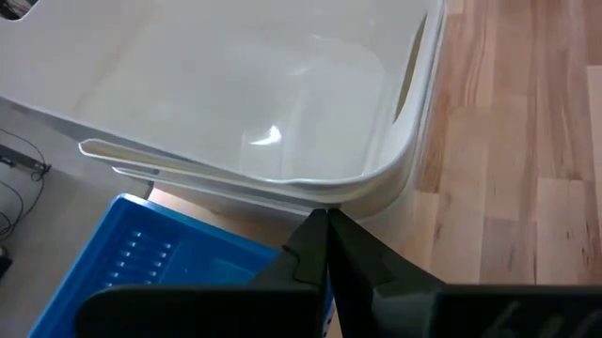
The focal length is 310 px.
[INFO] 3D distance between point [548, 227] and point [587, 179]: 2.4 in
[INFO] depth order point [587, 179] vs point [435, 122] - farther: point [435, 122]
[INFO] Distance (point [499, 233], point [442, 83]): 8.1 in
[INFO] point [442, 83] depth (from camera): 15.8 in
[INFO] measured depth of point [16, 225]: 88.1 in
[INFO] camera proximity point [548, 227] vs point [496, 157]: point [548, 227]
